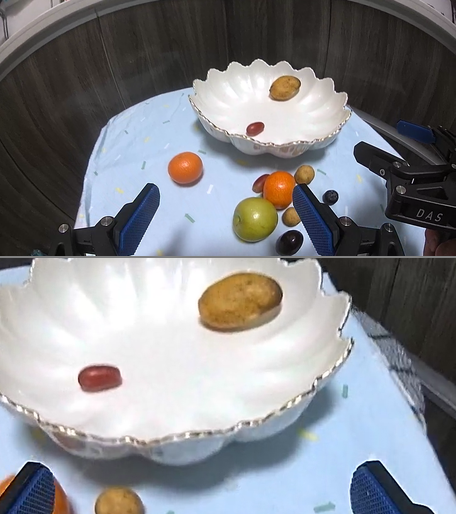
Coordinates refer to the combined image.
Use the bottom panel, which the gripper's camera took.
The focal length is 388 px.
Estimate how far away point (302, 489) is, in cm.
22.8
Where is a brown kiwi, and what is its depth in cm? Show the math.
Position in the image: (240, 300)
Endpoints: (198, 307), (282, 297)
Size in the image = √((282 − 198)² + (307 − 297)²) = 85 px
True size ≈ 7.5 cm
Distance from the camera = focal length × true size ÷ size in the image = 388 × 7.5 ÷ 85 = 34.2 cm
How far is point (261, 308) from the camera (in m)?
0.338
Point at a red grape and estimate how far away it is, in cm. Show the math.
Position in the image: (98, 377)
Endpoints: (77, 383), (120, 373)
Size in the image = √((120 − 77)² + (383 − 373)²) = 44 px
True size ≈ 3.4 cm
Distance from the camera = focal length × true size ÷ size in the image = 388 × 3.4 ÷ 44 = 30.0 cm
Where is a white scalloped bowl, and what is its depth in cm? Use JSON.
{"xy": [46, 324], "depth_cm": 33.0}
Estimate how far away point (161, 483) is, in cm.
23.5
